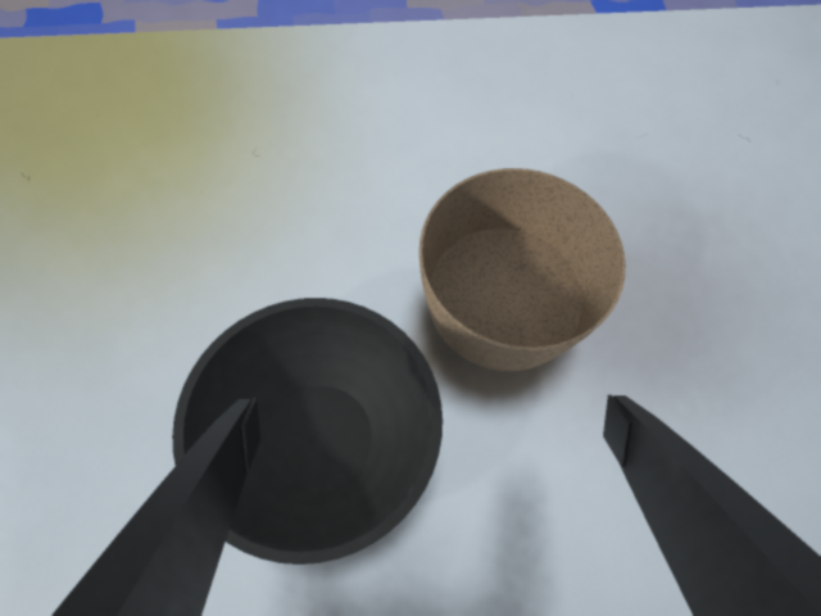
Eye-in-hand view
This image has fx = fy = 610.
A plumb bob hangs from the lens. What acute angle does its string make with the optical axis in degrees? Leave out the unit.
24
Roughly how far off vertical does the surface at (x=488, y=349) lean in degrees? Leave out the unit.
5
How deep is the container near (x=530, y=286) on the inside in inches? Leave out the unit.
1.4
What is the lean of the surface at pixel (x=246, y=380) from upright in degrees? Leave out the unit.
44
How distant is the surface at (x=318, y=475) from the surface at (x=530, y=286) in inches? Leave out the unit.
4.6
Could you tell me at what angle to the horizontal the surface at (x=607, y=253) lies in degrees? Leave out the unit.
84
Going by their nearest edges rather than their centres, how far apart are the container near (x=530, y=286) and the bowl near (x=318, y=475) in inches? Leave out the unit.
0.5
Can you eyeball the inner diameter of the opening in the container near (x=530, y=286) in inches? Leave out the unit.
2.9
